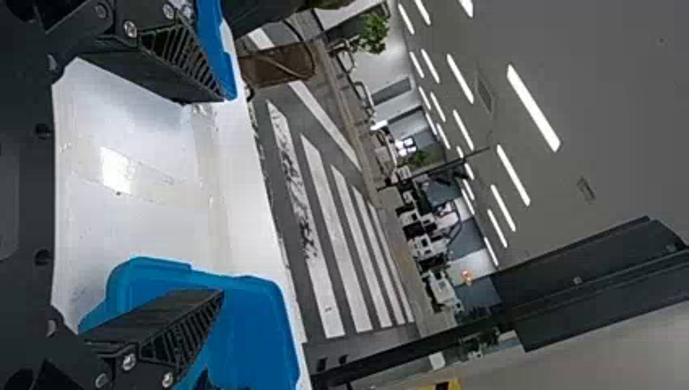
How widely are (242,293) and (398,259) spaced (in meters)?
6.998

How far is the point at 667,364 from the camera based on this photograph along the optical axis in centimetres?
178.7

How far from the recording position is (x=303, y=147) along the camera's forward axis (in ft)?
12.830

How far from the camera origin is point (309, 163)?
389.7cm

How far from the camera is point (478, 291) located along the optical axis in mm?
10044

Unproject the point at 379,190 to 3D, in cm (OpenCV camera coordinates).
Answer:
(61.2, -5.1, 736.0)

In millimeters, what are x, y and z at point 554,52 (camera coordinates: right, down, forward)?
(2028, -1393, 3463)

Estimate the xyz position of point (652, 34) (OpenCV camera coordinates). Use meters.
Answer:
(1.934, -1.015, 2.244)

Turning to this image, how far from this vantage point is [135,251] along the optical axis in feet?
1.190

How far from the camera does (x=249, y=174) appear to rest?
0.676 meters

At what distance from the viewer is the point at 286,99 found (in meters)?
4.131

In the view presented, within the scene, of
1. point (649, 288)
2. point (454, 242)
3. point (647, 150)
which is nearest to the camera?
point (649, 288)

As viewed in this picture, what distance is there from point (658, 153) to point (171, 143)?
10.858 ft

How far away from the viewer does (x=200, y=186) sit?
515 mm

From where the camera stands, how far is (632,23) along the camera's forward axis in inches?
92.91

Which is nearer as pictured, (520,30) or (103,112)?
(103,112)

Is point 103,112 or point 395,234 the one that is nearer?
point 103,112

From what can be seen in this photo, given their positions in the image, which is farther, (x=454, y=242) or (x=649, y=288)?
(x=454, y=242)

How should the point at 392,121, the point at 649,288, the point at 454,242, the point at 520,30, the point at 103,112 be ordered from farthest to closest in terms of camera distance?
the point at 454,242
the point at 392,121
the point at 520,30
the point at 649,288
the point at 103,112

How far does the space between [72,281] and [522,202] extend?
7306 mm

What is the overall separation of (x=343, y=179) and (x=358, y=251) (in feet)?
4.348

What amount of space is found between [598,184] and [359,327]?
9.358ft

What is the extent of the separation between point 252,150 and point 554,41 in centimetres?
369.9
